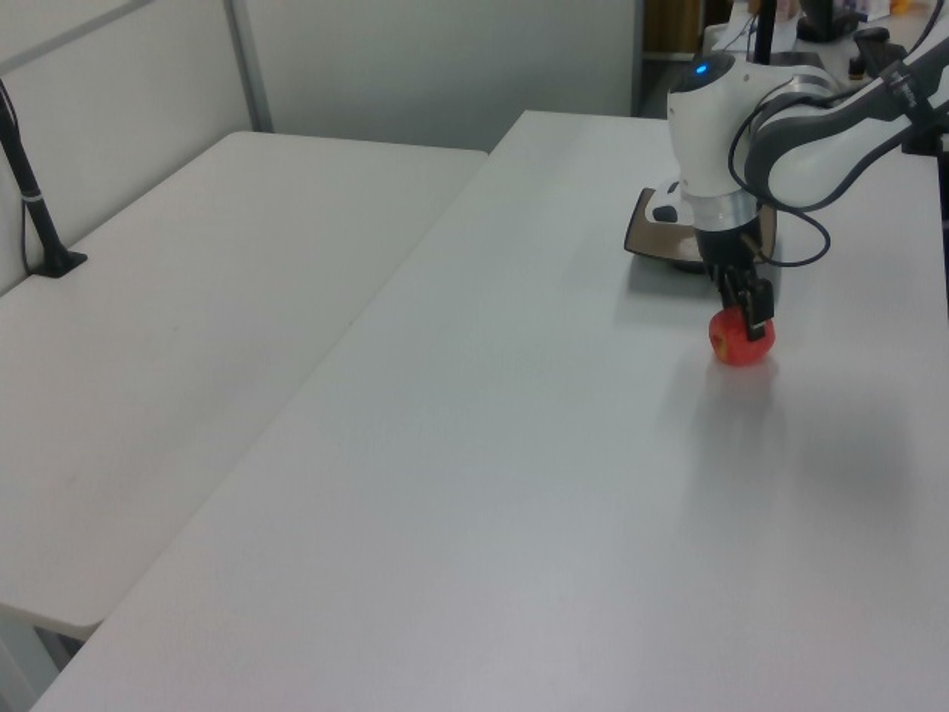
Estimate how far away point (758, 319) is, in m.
1.081
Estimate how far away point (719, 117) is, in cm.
93.9
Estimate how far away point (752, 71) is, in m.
0.934
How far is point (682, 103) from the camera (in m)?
0.942
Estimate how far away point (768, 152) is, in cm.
87.5
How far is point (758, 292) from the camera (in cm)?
105.1
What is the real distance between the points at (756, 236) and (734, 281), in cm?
6.5
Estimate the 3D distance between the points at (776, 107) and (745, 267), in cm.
21.5
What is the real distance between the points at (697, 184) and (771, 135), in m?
0.133
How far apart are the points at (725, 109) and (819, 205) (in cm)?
14.0
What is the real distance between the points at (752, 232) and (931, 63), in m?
0.279
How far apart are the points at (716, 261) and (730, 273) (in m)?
0.035
